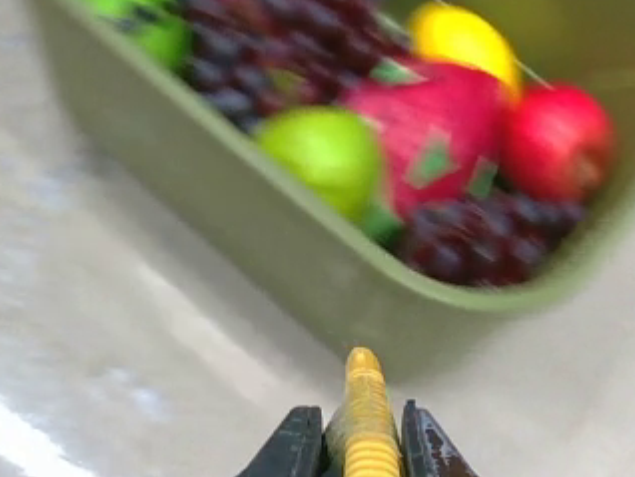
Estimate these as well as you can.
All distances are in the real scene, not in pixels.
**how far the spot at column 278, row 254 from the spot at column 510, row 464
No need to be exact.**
About 8 inches.

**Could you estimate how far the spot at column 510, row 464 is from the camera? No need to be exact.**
It's roughly 19 inches from the lens.

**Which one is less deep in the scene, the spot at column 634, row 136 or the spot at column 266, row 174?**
The spot at column 266, row 174, by the look of it.

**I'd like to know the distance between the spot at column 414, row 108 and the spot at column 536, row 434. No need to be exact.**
Best guess: 9 inches.

